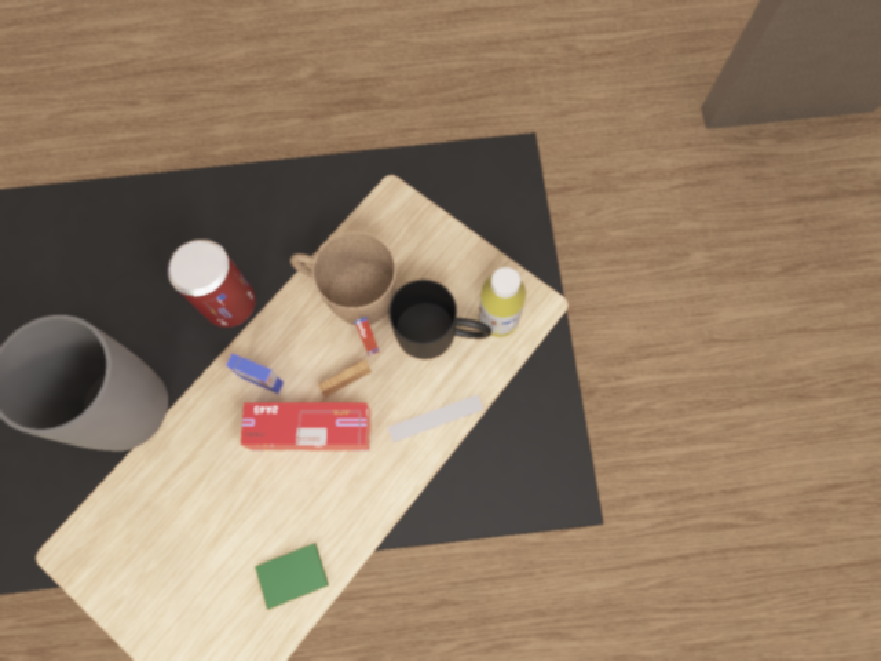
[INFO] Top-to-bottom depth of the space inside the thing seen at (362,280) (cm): 7.7
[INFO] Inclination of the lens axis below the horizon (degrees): 72
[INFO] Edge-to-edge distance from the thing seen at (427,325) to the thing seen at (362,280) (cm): 0.5
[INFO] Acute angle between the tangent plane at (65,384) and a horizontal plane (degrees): 86
